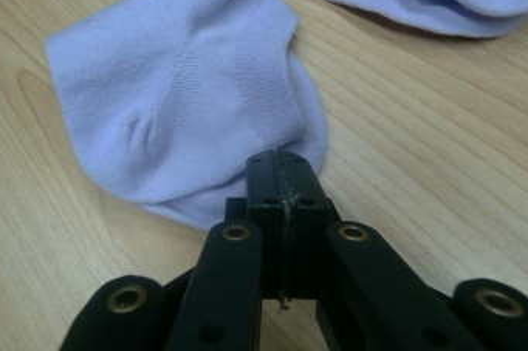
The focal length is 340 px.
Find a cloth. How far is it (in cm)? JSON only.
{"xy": [185, 90], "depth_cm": 10.8}
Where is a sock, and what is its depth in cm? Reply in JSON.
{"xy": [415, 2], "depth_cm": 12.9}
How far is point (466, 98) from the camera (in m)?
0.123
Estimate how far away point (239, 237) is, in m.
0.071
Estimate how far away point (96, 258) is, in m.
0.109
